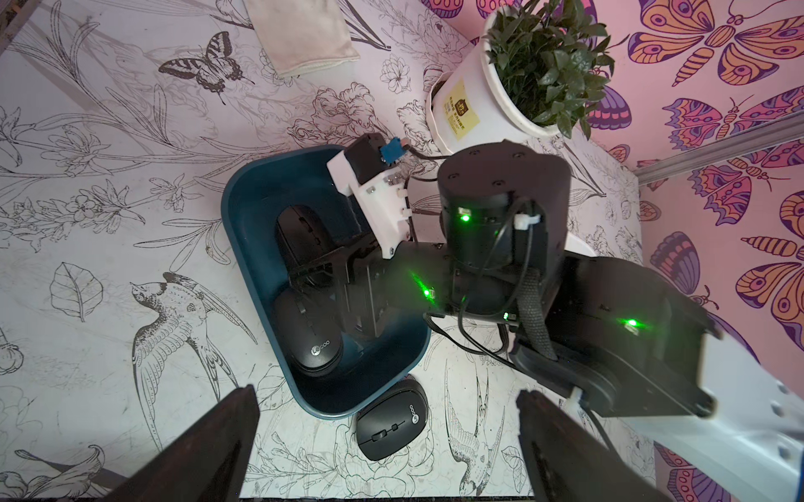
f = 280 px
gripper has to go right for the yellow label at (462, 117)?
Yes.
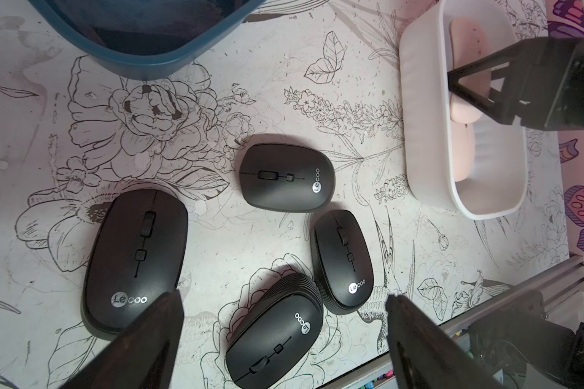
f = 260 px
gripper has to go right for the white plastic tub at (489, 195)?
Yes.
